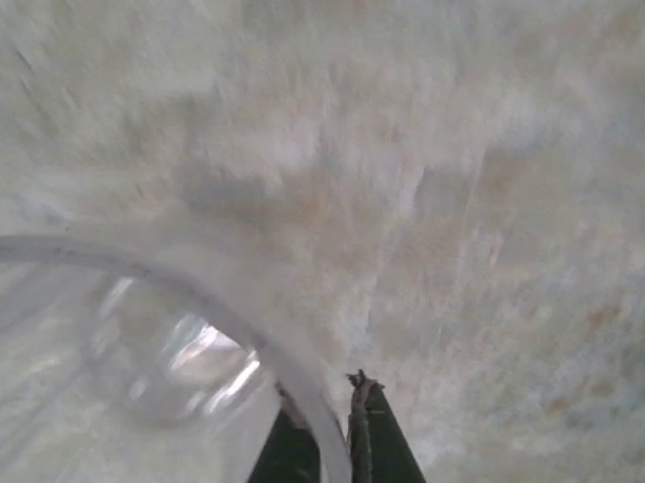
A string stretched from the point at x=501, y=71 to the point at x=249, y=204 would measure 9 cm.
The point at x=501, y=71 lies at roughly 18 cm from the camera.
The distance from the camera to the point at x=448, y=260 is 18 cm.
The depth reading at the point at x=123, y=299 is 16 cm.
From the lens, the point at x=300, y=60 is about 17 cm away.
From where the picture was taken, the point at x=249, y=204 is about 17 cm away.
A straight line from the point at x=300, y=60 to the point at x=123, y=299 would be 9 cm long.
